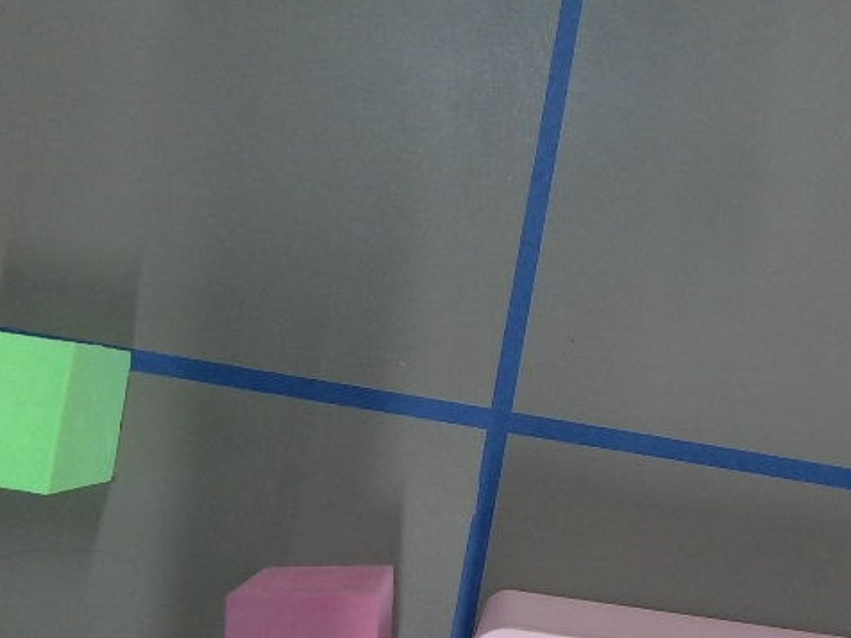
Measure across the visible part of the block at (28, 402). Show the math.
Real span ≈ 5.9 cm
Endpoints: (16, 488), (38, 337)
Span in the image = √((38 - 16)² + (488 - 337)²) = 153 px
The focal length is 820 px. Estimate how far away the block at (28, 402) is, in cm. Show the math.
Depth = focal length × real span / span in the image = 820 × 5.9 / 153 = 31.6 cm
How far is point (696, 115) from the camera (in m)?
0.40
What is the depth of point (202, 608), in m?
0.38
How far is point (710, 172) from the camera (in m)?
0.40
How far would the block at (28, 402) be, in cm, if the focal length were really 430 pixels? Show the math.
Depth = focal length × real span / span in the image = 430 × 5.9 / 153 = 16.6 cm
